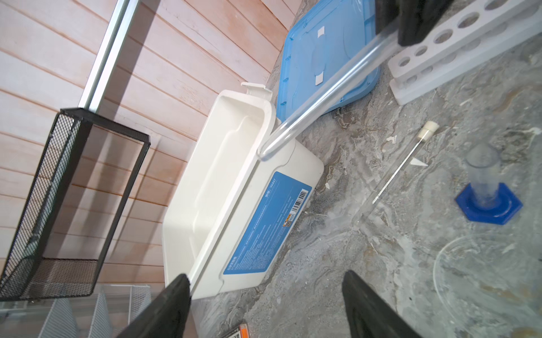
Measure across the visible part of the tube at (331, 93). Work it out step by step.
Physical size ≈ 1.5 cm
Opposite edges: (323, 83), (338, 100)
Apparent size = √((338 - 323)² + (100 - 83)²) = 23 px
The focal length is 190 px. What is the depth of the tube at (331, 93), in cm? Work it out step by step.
Depth = focal length × physical size / apparent size = 190 × 1.5 / 23 = 12.4 cm
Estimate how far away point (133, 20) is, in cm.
43.3
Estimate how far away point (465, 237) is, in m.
0.200
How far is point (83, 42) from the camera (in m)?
0.402
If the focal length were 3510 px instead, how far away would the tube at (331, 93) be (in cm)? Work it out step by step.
Depth = focal length × physical size / apparent size = 3510 × 1.5 / 23 = 228.9 cm
